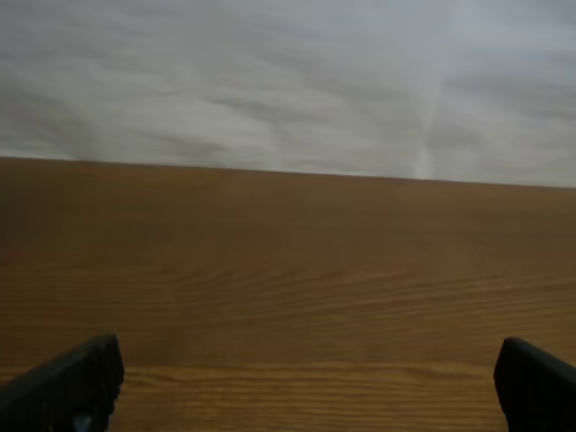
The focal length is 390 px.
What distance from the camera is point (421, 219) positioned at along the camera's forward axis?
0.54 metres

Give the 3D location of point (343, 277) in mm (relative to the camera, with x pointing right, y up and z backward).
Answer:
(60, -66, -412)

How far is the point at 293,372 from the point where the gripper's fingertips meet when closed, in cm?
22.5

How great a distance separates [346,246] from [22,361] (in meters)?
0.33

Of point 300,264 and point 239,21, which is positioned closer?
point 300,264

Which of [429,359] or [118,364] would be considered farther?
[429,359]

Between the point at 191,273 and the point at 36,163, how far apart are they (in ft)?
1.25

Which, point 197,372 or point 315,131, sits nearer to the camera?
point 197,372

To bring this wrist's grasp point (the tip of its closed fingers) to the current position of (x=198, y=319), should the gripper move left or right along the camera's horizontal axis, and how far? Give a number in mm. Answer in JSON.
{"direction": "left", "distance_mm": 83}

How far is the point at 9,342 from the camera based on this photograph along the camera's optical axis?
31.3 centimetres

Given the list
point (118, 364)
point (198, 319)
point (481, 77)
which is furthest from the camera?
point (481, 77)

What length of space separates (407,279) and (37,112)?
1.900 ft

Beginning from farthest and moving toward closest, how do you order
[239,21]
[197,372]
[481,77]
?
[481,77]
[239,21]
[197,372]

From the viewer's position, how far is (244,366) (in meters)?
0.31

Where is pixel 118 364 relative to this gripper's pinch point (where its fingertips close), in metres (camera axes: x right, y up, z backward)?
(-0.048, -0.002, -0.005)

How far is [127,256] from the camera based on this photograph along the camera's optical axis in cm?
42.3

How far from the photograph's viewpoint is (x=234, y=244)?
455mm

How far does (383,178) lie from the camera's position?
66.2cm

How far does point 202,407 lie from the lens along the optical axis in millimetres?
274

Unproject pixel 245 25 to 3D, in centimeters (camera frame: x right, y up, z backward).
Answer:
(-5.9, 26.6, -54.4)

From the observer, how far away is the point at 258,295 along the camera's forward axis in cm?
38.1

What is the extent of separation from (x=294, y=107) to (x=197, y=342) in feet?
1.31

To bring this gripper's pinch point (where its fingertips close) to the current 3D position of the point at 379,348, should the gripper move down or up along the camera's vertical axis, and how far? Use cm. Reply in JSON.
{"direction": "down", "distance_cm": 7.8}

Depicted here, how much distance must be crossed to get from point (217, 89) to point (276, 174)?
0.520ft

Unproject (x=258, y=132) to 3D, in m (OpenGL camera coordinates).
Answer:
(-0.046, 0.133, -0.623)

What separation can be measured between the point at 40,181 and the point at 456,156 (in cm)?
64.8

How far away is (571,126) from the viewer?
632mm
